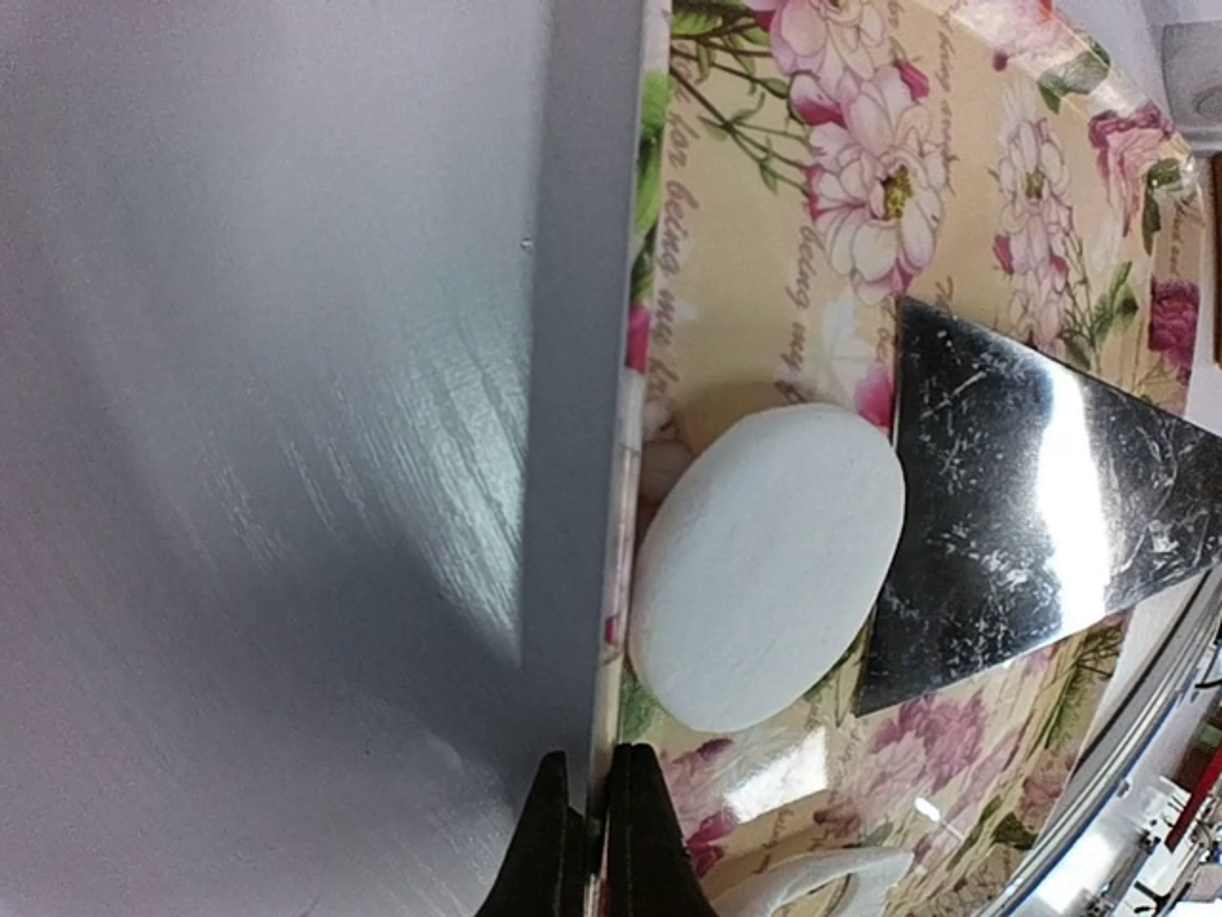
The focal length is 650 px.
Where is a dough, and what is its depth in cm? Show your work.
Position in the image: (766, 553)
Endpoints: (666, 709), (860, 418)
Size in the image = sqrt((860 - 666)^2 + (709 - 418)^2) = 350 px
Actual size: about 5.2 cm
Distance = focal length * actual size / size in the image = 650 * 5.2 / 350 = 9.7 cm
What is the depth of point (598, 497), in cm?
8.8
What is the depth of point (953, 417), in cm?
10.5
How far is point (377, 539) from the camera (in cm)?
7.8
